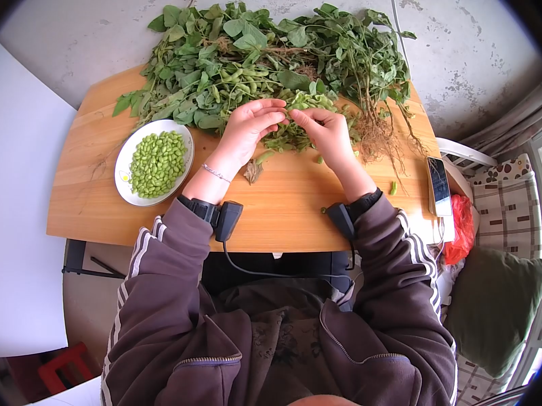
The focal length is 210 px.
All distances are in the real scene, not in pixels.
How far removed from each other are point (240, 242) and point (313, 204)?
0.15 m

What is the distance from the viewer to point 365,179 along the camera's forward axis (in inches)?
12.75

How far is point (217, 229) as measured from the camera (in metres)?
0.34

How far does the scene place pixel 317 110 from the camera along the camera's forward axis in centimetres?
31.6

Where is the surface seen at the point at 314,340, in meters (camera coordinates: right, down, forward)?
(0.062, 0.184, 0.233)

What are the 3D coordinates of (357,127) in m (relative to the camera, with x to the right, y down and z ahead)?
(0.198, -0.174, 0.427)

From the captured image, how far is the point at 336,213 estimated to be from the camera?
35.4cm

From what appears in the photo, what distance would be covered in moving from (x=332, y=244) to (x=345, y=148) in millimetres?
173

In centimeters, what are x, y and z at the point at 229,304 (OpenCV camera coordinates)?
(-9.4, 23.0, 42.6)

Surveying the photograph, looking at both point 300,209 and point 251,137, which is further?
point 300,209

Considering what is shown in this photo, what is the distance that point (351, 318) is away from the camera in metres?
0.27

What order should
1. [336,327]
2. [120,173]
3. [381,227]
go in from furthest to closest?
[120,173]
[381,227]
[336,327]

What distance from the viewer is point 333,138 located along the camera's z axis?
31.6 cm

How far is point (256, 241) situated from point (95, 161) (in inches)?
19.31

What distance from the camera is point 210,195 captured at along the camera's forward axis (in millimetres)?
324

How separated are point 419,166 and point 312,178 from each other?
296 mm

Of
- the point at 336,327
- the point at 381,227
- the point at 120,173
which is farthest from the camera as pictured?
the point at 120,173

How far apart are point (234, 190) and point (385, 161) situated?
1.120 ft

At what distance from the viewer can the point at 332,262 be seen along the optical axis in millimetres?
520

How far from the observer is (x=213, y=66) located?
1.201ft

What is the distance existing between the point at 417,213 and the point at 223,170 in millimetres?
433

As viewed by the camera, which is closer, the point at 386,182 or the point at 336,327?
the point at 336,327

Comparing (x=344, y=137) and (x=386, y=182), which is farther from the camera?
(x=386, y=182)
